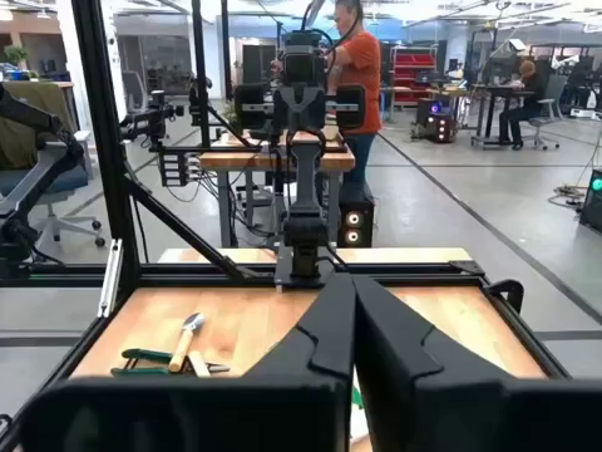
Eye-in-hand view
- Nearer to camera: pixel (319, 259), or pixel (197, 148)? Reply in plain English.
- Pixel (319, 259), I think.
- Tell me the distance from the viewpoint to pixel (57, 45). Reply in plain English.
- It's roughly 4.98 m from the lens.
- From where this photo was taken, how far away is pixel (404, 345)? Reply in plain English.
- I'd estimate 0.07 m.
